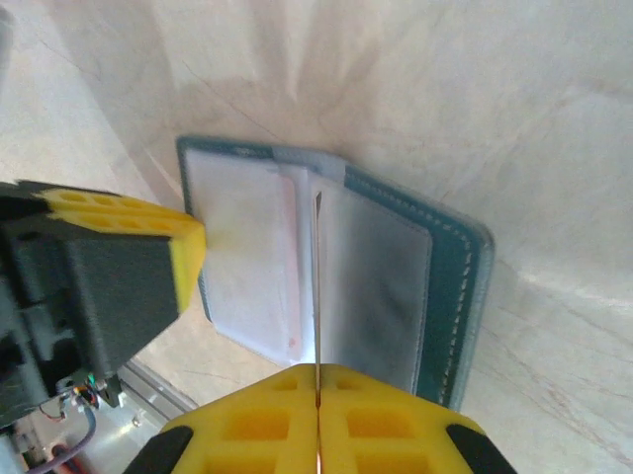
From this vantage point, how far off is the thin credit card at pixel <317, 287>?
approximately 148 millimeters
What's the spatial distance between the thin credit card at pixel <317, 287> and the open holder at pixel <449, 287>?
approximately 50 millimeters
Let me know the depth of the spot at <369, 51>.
approximately 117 millimeters
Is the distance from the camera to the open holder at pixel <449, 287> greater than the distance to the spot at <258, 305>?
no
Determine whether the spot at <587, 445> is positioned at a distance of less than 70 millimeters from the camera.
no
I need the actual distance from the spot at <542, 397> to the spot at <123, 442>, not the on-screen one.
approximately 454 millimeters
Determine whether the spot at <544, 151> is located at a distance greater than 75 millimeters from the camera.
yes
